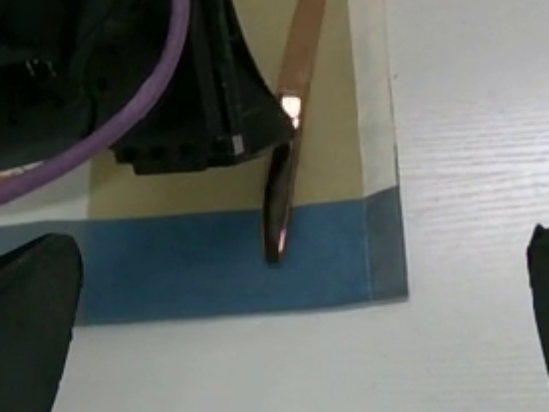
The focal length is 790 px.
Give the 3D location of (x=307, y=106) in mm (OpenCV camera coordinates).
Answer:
(21, -63, 490)

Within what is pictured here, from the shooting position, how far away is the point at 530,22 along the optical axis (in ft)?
1.544

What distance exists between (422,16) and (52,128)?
27.1 cm

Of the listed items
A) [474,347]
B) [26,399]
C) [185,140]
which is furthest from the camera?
[474,347]

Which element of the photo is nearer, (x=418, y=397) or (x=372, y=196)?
(x=418, y=397)

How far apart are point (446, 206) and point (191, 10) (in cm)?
19.2

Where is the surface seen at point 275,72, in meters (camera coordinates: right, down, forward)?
(0.001, -0.086, 0.502)

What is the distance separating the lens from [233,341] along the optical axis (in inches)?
18.51

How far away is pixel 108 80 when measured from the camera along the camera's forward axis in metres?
0.328

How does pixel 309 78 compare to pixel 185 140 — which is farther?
pixel 309 78

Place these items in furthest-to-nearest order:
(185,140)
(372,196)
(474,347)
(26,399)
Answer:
(372,196) → (474,347) → (185,140) → (26,399)

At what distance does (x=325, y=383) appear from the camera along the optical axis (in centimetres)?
45.1

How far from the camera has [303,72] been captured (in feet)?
1.628

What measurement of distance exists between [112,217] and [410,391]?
211 millimetres

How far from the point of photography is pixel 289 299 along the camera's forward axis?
18.31 inches

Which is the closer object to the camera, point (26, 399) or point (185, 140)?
point (26, 399)

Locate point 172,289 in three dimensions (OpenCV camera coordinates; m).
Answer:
(-0.061, 0.050, 0.484)

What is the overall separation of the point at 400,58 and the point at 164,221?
0.588ft

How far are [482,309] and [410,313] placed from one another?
4.0cm

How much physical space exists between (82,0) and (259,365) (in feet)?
0.837

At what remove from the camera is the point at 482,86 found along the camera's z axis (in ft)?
1.538

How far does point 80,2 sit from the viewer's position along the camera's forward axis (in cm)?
27.6

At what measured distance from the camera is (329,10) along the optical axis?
1.649 ft
